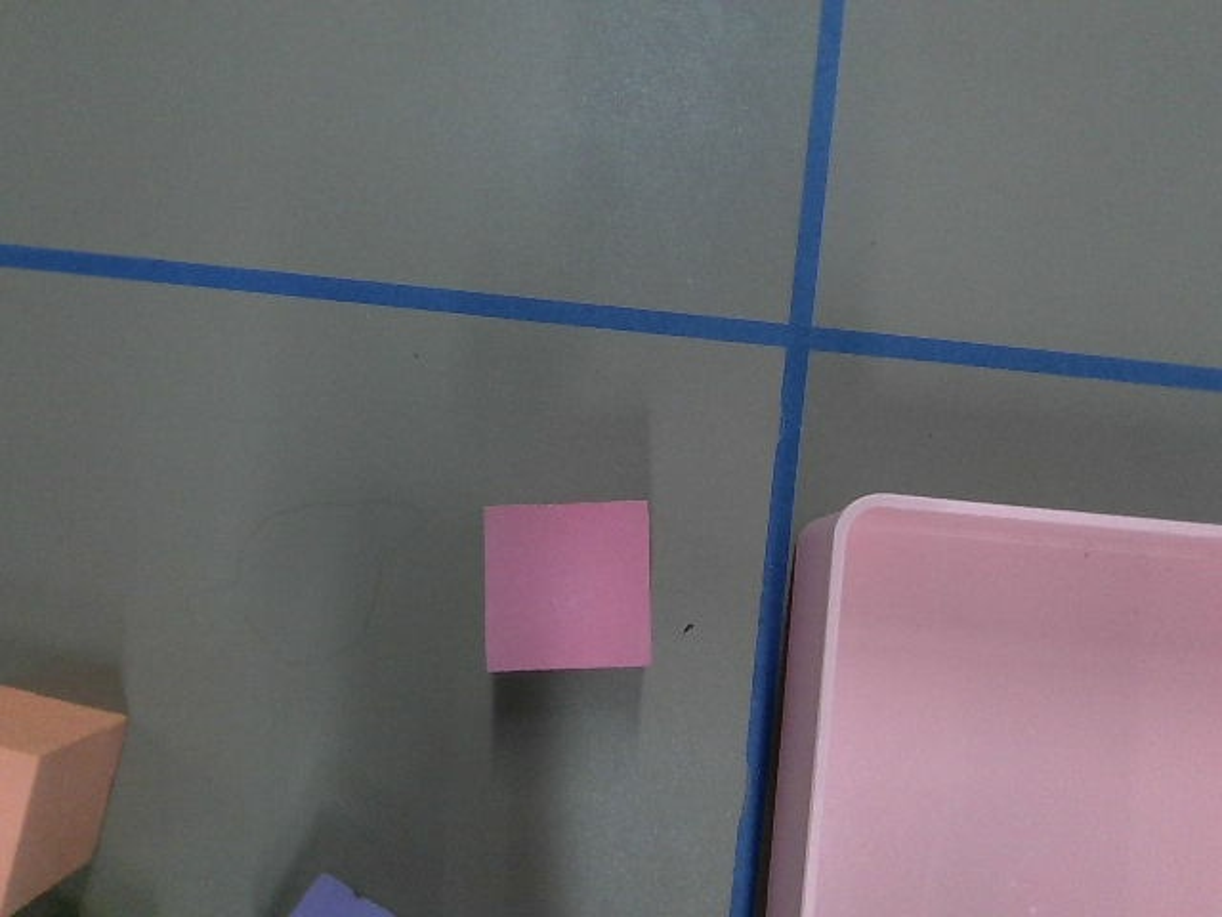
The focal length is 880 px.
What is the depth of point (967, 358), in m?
0.384
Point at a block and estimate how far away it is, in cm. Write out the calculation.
Pixel: (566, 564)
Opposite edges: (486, 588), (648, 584)
Size in pixels = sqrt((648 - 486)^2 + (588 - 584)^2) = 162 px
Physical size ≈ 5.9 cm
Depth = focal length * physical size / size in pixels = 880 * 5.9 / 162 = 32.0 cm
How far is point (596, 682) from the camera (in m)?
0.380
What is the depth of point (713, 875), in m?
0.377
